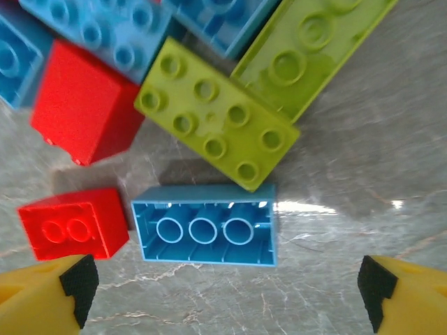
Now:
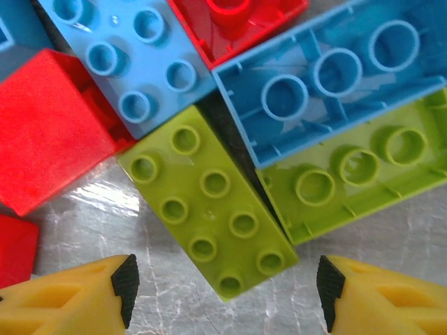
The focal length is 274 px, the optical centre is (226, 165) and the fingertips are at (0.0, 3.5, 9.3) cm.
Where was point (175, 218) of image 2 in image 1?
[186, 130]
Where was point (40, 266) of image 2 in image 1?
[129, 223]
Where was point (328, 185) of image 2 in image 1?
[298, 60]
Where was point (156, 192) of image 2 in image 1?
[165, 115]
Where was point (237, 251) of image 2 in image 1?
[243, 139]
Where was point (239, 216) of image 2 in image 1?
[232, 107]
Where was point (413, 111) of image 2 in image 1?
out of view
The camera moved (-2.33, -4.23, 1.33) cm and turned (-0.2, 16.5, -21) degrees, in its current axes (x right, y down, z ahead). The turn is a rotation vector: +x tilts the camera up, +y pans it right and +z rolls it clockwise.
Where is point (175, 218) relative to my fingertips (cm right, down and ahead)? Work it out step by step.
Same point in image 1: (186, 130)
Lens distortion: small
Without the rotation = (186, 130) rotated by (0.2, -16.5, 21) degrees = (119, 98)
Disparity in y = 98 - 218 = -120 px
Pixels from centre = 98 - 165 = -67 px
Depth = (focal length * move down - pixels from centre * move ahead) / disparity = (274 * (-4.23) - (-67) * 1.33) / (-120) = (-1159.02 - (-89.11)) / (-120) = -1069.91 / (-120) = 8.9 cm
Right of the camera = (x - centre x) * depth / focal length = (175 - 226) * 8.9 / 274 = -1.7 cm
Down from the camera = (y - centre y) * depth / focal length = (218 - 165) * 8.9 / 274 = 1.7 cm
Offset = (right, down, depth) - fingertips = (-1.7, 1.7, 8.9) - (0.0, 3.5, 9.3) = (-1.7, -1.8, -0.4) cm
Between the fingers? maybe
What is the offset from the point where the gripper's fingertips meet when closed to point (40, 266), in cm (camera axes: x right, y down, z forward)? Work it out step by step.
Same point in image 1: (129, 223)
Lens distortion: small
Without the rotation = (129, 223) rotated by (0.2, -16.5, 21) degrees = (11, 171)
Disparity in y = 171 - 266 = -95 px
Pixels from centre = 171 - 165 = 6 px
Depth = (focal length * move down - pixels from centre * move ahead) / disparity = (274 * (-4.23) - 6 * 1.33) / (-95) = (-1159.02 - 7.98) / (-95) = -1167 / (-95) = 12.3 cm
Right of the camera ≈ -8.5 cm
Down from the camera ≈ 4.6 cm
Offset = (right, down, depth) - fingertips = (-8.5, 4.6, 12.3) - (0.0, 3.5, 9.3) = (-8.5, 1.1, 3.0) cm
Between the fingers? no
